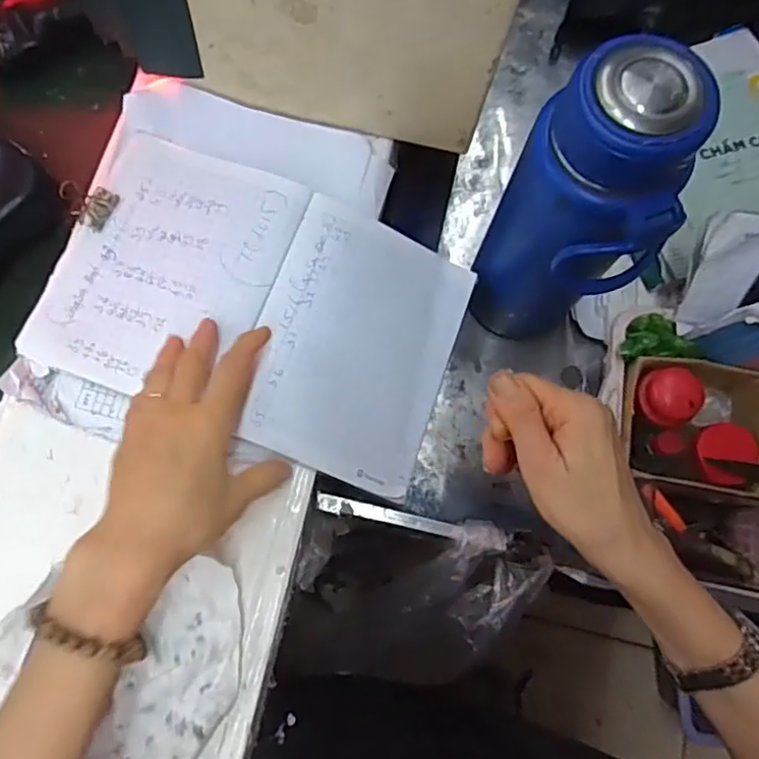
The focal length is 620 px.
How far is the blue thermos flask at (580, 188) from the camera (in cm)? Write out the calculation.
Endpoints: (663, 37), (533, 338)
Physical size ≈ 24.2 cm
Size in pixels = √((663 - 533)² + (338 - 37)²) = 328 px
Depth = focal length × physical size / size in pixels = 620 × 24.2 / 328 = 45.7 cm
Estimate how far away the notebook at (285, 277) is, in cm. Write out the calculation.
Endpoints: (72, 234), (443, 377)
Physical size ≈ 31.3 cm
Size in pixels = √((443 - 72)² + (377 - 234)²) = 398 px
Depth = focal length × physical size / size in pixels = 620 × 31.3 / 398 = 48.8 cm
